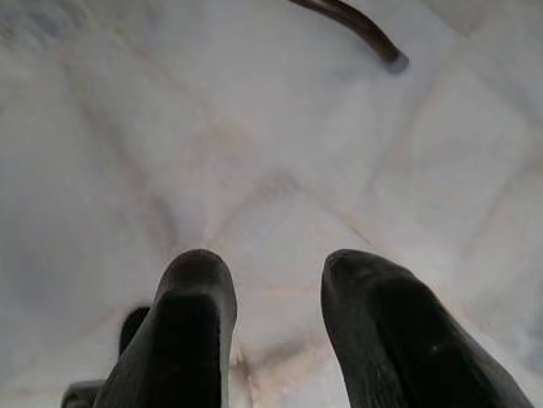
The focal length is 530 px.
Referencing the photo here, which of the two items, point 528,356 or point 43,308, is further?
point 528,356

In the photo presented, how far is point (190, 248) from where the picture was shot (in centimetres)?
63.9

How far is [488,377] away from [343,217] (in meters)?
0.614

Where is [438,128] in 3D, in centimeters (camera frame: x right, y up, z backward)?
(21.5, 9.7, -71.2)

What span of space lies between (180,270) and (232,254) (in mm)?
570

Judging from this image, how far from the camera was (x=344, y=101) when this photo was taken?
69.9 centimetres

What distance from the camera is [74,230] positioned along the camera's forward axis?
623 mm

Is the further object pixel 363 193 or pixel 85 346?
pixel 363 193

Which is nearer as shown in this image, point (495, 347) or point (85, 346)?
point (85, 346)

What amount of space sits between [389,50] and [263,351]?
1.306ft

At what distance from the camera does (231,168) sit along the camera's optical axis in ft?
2.175

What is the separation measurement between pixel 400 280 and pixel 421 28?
0.721 m

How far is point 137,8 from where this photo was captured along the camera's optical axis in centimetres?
67.6

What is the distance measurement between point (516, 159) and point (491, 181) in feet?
0.152

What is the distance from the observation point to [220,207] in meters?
0.653

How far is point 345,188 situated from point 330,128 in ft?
0.262

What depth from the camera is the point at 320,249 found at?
663 millimetres

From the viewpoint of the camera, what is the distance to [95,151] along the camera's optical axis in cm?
64.1

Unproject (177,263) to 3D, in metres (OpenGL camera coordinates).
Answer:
(-0.016, -0.010, -0.085)

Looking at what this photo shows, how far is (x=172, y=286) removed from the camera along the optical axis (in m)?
0.075

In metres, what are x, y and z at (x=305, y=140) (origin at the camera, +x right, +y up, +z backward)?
(0.042, 0.081, -0.683)
